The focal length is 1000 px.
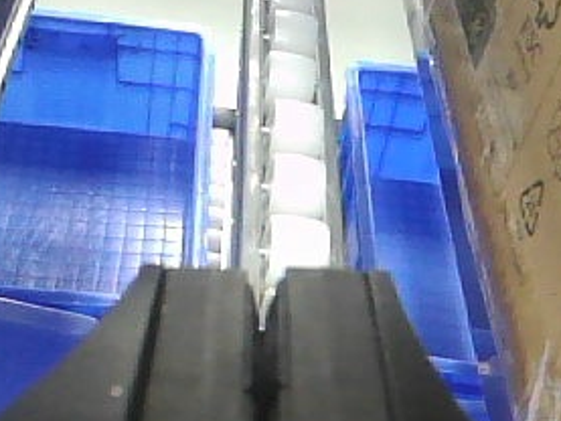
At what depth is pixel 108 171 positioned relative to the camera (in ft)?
3.544

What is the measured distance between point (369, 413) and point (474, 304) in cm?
28.5

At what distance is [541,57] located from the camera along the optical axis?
0.321 m

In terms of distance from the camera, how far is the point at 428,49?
0.491 m

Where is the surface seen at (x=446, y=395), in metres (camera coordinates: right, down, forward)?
(0.016, 0.017, 0.096)

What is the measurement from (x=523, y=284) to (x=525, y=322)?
0.043 feet

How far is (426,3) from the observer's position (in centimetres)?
50.3

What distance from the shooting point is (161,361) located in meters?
0.099

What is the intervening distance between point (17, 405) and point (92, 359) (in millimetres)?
11

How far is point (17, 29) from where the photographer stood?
47.3 cm

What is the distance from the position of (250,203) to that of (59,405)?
279 mm

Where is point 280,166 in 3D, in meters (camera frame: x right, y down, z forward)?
(0.000, -0.016, 0.375)

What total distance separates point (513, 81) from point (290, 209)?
9.0cm

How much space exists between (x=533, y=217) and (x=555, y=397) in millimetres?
59

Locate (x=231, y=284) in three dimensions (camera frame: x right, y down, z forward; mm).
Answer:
(-5, 8, 113)

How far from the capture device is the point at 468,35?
1.371 ft

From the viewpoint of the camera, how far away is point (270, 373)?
0.097 meters

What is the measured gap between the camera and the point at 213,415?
0.092m
